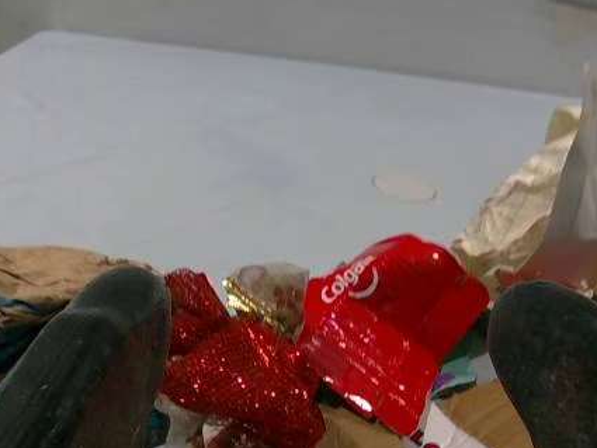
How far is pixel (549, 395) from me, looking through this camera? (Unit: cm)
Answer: Pixel (549, 395) sits about 8cm away.
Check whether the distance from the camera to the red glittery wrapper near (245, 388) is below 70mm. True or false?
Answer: False
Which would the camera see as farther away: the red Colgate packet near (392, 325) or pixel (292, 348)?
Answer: the red Colgate packet near (392, 325)
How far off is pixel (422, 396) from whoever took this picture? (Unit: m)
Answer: I'd estimate 0.22m.
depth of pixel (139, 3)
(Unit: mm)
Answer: Somewhere near 821mm.
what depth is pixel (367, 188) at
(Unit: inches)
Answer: 17in or so.
